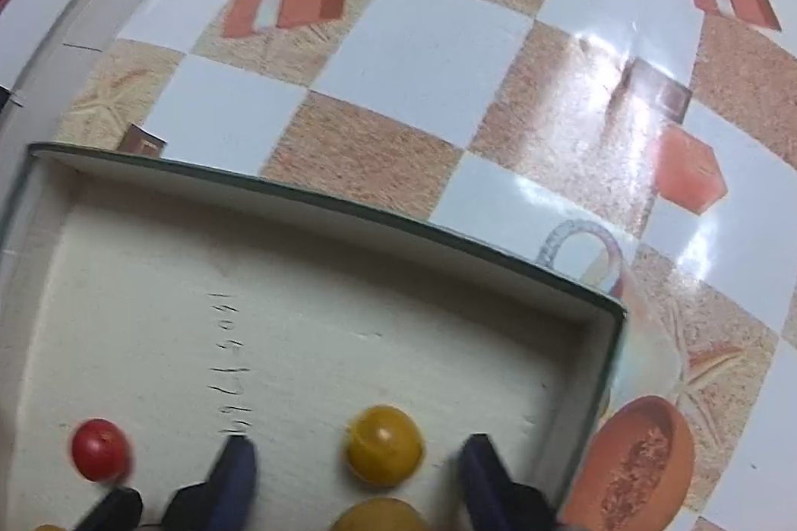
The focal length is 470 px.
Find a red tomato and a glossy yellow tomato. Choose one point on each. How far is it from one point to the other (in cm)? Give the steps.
Red tomato: pixel (99, 447), depth ≈ 13.7 cm
Glossy yellow tomato: pixel (382, 440), depth ≈ 12.0 cm
Gap in the image plane ≈ 9.4 cm
Depth gap = 13.7 - 12.0 = 1.7 cm
Total distance = √(gap in the image plane² + depth gap²) = √(9.4² + 1.7²) = 9.6 cm
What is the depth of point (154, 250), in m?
0.156
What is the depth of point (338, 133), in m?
0.151
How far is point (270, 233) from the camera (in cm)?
14.5
